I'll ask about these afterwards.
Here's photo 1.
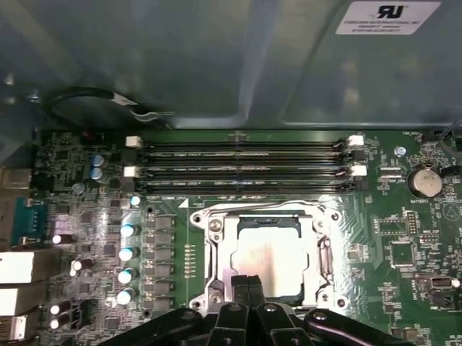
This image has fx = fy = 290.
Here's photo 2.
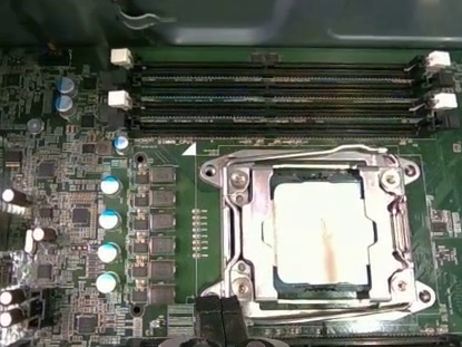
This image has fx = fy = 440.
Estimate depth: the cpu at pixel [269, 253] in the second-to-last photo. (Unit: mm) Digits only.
183

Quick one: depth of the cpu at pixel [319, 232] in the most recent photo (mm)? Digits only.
197

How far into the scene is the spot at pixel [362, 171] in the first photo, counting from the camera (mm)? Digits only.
185

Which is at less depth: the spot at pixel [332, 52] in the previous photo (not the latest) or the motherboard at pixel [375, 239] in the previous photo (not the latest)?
spot at pixel [332, 52] in the previous photo (not the latest)

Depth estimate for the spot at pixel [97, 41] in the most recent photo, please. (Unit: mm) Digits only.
206

